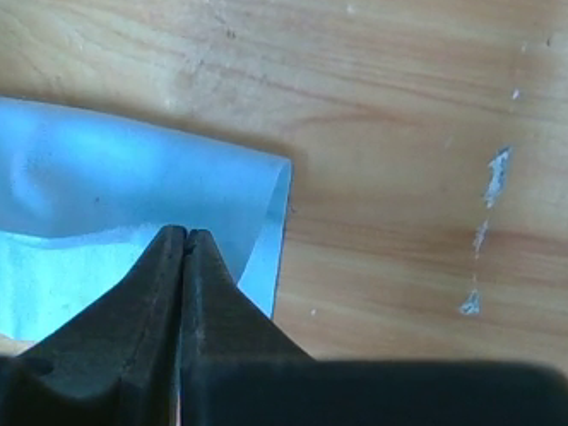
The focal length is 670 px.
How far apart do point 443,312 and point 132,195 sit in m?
0.082

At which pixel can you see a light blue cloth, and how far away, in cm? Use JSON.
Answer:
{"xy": [48, 214], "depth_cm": 17.6}

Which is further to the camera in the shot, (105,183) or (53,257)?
(53,257)

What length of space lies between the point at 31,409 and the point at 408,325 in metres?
0.143

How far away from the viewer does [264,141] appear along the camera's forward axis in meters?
0.166

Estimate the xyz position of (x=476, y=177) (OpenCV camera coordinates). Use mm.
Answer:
(43, -8, 156)

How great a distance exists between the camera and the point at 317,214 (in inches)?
6.66

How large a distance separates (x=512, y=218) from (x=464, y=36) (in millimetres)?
42

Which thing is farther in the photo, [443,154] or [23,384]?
[443,154]

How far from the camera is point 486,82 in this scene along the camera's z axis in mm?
148

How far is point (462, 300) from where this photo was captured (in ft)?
0.546

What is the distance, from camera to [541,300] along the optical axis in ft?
0.529

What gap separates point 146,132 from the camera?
0.547ft

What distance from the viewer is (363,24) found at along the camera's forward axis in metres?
0.151

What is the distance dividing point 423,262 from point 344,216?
22 mm

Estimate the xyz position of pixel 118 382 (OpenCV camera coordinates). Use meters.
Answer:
(-0.017, 0.017, 0.067)

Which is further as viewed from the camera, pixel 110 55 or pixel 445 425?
pixel 110 55

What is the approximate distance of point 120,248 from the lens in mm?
183
